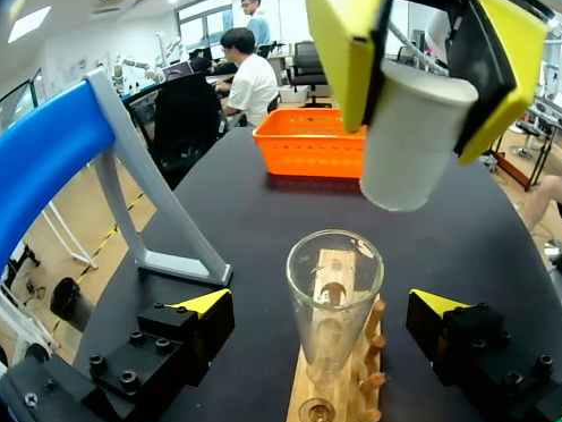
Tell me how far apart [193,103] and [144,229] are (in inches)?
29.52

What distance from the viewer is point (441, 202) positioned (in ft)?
1.130

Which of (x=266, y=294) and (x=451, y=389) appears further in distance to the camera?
(x=266, y=294)

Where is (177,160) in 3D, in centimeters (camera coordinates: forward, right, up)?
(108.5, -51.4, 23.9)

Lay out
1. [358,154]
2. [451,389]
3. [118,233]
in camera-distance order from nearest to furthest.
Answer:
[451,389] → [358,154] → [118,233]

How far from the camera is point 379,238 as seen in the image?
12.22 inches

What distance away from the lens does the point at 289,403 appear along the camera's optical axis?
167 mm

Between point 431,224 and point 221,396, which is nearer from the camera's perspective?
point 221,396

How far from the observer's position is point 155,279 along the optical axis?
0.307 meters

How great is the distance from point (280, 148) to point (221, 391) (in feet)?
1.219

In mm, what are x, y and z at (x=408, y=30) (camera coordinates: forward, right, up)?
(3283, 2377, 3655)

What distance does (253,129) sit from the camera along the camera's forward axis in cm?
67.4

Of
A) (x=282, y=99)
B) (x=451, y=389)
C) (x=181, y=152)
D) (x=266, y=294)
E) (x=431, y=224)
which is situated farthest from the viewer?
(x=282, y=99)

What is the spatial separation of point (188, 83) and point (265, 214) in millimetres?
821

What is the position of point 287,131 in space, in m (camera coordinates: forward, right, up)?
(0.529, 0.011, 0.182)

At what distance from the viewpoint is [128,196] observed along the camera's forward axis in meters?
2.028

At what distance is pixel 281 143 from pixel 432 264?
0.303 m

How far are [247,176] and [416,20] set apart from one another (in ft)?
17.251

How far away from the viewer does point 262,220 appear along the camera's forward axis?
371 millimetres

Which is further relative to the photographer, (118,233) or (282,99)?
(282,99)

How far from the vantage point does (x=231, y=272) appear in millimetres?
303

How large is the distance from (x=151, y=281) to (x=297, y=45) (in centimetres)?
332.5

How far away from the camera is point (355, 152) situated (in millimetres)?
378
